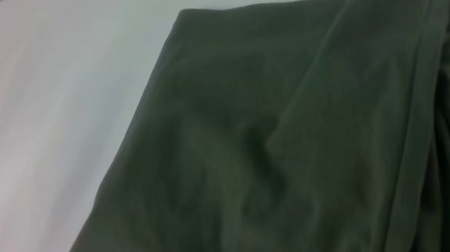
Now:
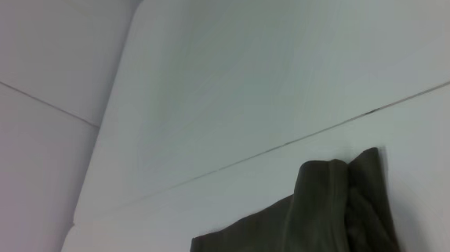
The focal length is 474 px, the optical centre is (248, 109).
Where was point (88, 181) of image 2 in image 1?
out of view
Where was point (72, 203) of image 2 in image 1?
out of view
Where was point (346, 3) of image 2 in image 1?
out of view
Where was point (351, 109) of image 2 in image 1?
out of view
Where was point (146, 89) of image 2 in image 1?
out of view
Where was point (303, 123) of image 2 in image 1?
out of view
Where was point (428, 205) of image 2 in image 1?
out of view
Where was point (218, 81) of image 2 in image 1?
out of view
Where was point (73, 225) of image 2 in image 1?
out of view
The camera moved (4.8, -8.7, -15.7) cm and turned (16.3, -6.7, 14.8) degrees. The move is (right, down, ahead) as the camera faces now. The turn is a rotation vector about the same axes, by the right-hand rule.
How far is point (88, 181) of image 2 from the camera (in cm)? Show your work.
Same point in image 1: out of view, so can't triangulate
Depth by eye ≈ 96.0 cm
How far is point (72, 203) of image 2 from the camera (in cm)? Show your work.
Same point in image 1: out of view, so can't triangulate
Depth by eye ≈ 97.3 cm
